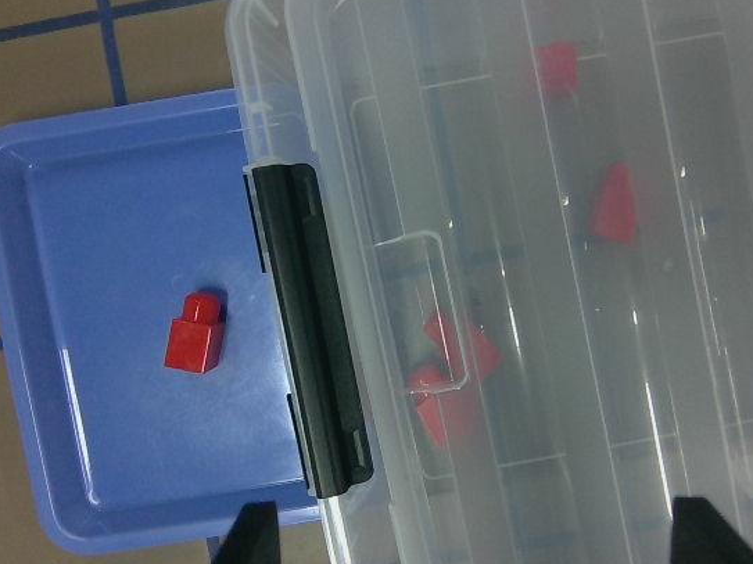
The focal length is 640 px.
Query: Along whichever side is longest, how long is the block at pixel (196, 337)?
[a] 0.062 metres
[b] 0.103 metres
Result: a
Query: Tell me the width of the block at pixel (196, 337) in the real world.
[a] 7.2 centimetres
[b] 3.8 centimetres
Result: b
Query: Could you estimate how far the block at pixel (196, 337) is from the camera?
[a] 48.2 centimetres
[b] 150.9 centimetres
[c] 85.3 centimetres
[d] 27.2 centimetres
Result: a
